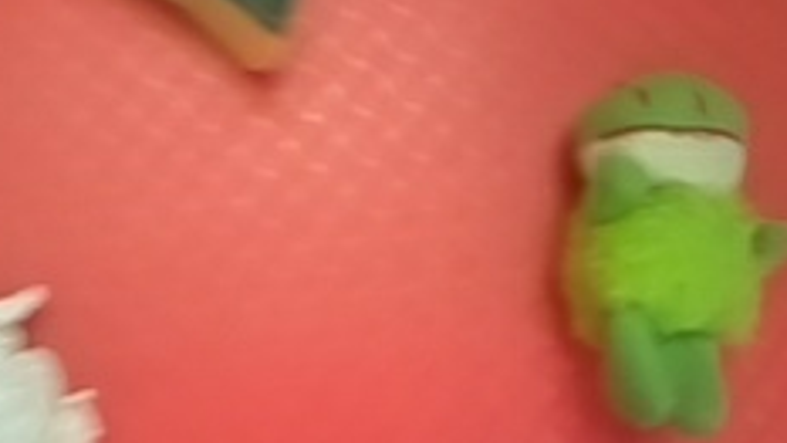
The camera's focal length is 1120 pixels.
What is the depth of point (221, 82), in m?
0.25
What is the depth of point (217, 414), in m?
0.24
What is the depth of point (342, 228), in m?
0.25
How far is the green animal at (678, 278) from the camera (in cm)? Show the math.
Physical size ≈ 7.1 cm
Edge pixels: (666, 425), (695, 78)
Size in the image = √((695 − 666)² + (425 − 78)²) = 348 px
Depth = focal length × physical size / size in the image = 1120 × 7.1 / 348 = 22.9 cm
